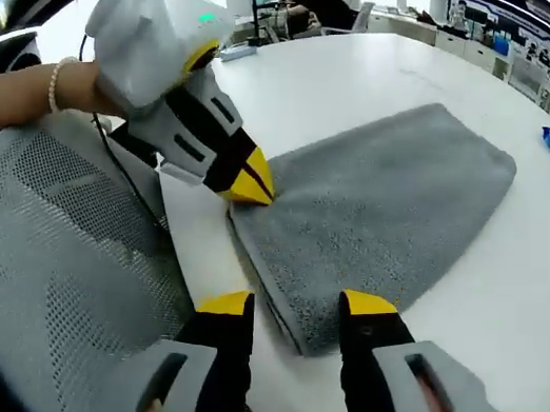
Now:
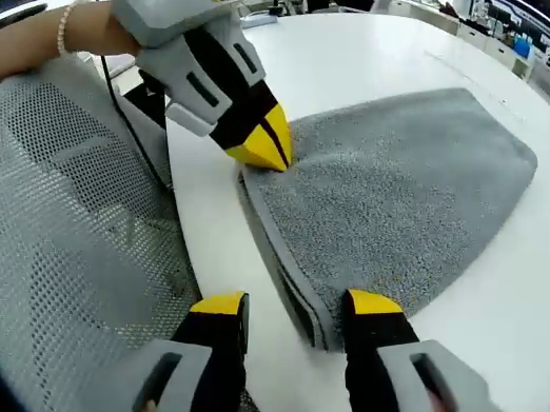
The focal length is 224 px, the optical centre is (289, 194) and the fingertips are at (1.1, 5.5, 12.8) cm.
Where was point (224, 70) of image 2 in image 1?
[205, 125]
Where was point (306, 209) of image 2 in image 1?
[287, 237]
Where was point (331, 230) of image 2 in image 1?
[305, 256]
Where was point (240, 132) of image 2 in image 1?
[227, 179]
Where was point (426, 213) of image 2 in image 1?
[394, 234]
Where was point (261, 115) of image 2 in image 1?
[243, 160]
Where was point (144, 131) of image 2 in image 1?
[136, 172]
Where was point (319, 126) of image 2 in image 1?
[296, 163]
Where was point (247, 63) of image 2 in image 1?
[224, 115]
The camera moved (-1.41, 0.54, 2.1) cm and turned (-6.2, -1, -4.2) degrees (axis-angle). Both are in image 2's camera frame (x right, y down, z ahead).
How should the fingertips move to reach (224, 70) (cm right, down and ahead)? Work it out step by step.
Same point in image 1: (205, 125)
Lens distortion: too large to triangulate
Depth ≈ 13.7 cm
Right of the camera ≈ -4.6 cm
Down from the camera ≈ -8.9 cm
Offset = (right, down, depth) - fingertips = (-4.6, -8.9, 13.7) - (1.1, 5.5, 12.8) = (-5.7, -14.4, 0.9) cm
Is that point where the fingertips would close? no
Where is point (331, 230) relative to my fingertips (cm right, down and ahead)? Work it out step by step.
Same point in image 1: (305, 256)
Lens distortion: small
Without the rotation = (305, 256) rotated by (6.2, 1, 4.2) degrees = (305, 232)
Shift in x = 305 - 331 = -26 px
Pixels from centre = 305 - 289 = 16 px
Depth = (focal length × move right - pixels from centre × move ahead) / shift = (224 × (-1.41) - 16 × 2.1) / (-26) = (-315.84 - 33.6) / (-26) = -349.44 / (-26) = 13.4 cm
Right of the camera = (x - centre x) × depth / focal length = (331 - 289) × 13.4 / 224 = 2.5 cm
Down from the camera = (y - centre y) × depth / focal length = (230 - 194) × 13.4 / 224 = 2.2 cm
Offset = (right, down, depth) - fingertips = (2.5, 2.2, 13.4) - (1.1, 5.5, 12.8) = (1.4, -3.3, 0.6) cm
Is that point where the fingertips would close? no
